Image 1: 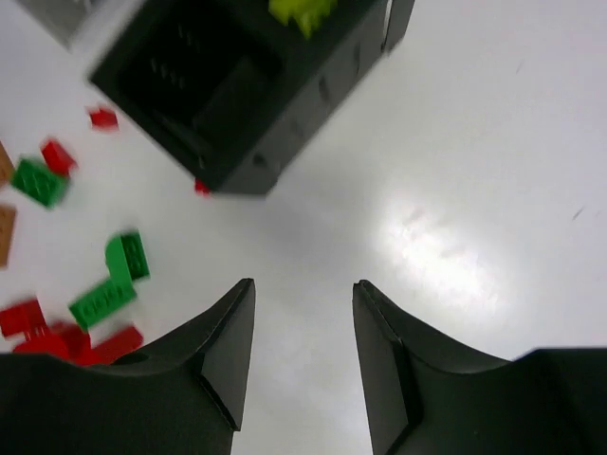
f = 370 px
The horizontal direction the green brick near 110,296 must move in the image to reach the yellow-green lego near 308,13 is right.
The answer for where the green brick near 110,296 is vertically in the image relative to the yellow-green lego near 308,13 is down.
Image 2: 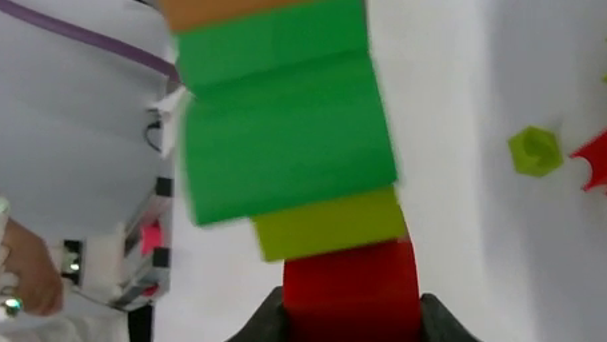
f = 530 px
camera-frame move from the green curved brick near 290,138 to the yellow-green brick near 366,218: 11 mm to the right, 11 mm down and 32 mm forward
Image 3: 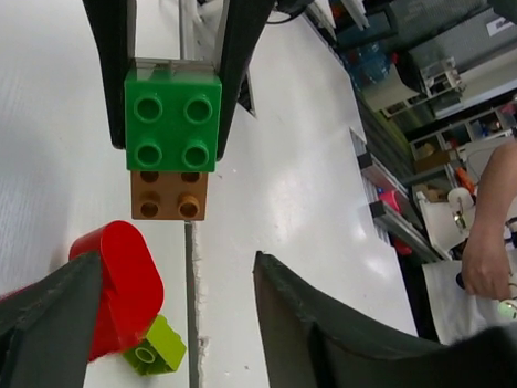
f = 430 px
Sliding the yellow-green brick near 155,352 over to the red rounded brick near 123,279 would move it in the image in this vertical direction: up.
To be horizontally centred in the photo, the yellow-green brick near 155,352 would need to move right.
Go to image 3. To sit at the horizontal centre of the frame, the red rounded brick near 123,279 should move right.
